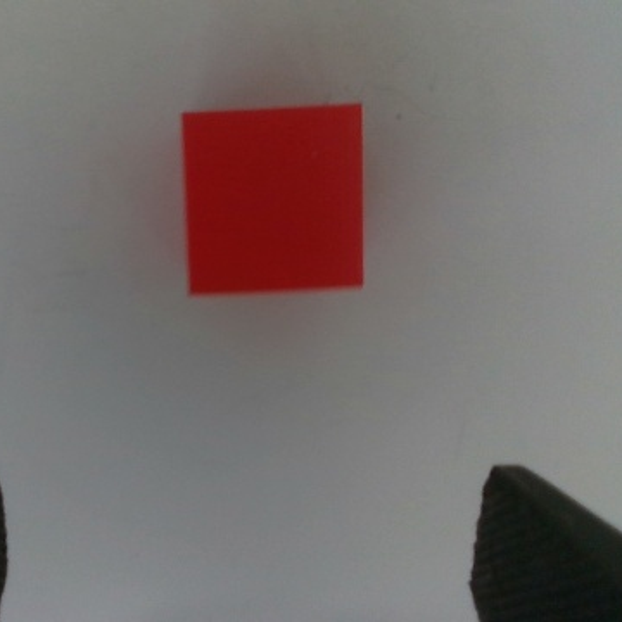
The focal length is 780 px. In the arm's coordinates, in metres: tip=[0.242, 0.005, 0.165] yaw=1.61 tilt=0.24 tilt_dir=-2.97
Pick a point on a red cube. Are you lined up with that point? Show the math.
Red cube: pixel (273, 199)
Spot straight below the gripper: (235, 353)
Error right in the picture ~ 0.009 m
Error up in the picture ~ 0.051 m
Picture right, in the arm's axes = (cos(yaw), sin(yaw)) = (cos(1.61), sin(1.61)) = (-0.039, 0.999)
Picture up, in the arm's axes = (-sin(yaw), cos(yaw)) = (-0.999, -0.039)
Move = error right * picture right + error up * picture up = 0.009 * (-0.039, 0.999) + 0.051 * (-0.999, -0.039) = (-0.051, 0.007) m
New position = tip + move = (0.242, 0.005) + (-0.051, 0.007) = (0.191, 0.012) m
Length of the move = sqrt((-0.051)**2 + 0.007**2) = 0.051 m
Lined up (within 0.02 m)? 0.051 >= 0.02, so no
